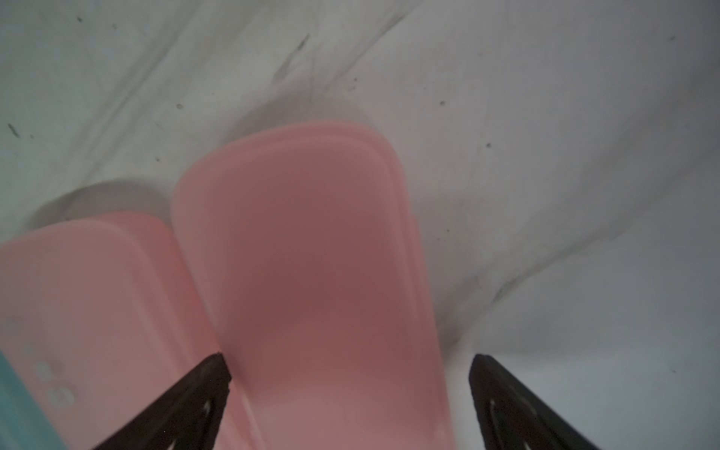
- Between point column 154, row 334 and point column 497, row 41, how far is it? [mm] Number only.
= 159
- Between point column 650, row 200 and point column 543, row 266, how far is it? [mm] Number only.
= 38
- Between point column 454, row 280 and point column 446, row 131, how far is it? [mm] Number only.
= 50
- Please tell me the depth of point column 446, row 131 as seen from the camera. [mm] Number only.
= 83
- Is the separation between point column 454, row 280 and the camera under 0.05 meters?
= no
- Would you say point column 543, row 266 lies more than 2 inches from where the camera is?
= yes
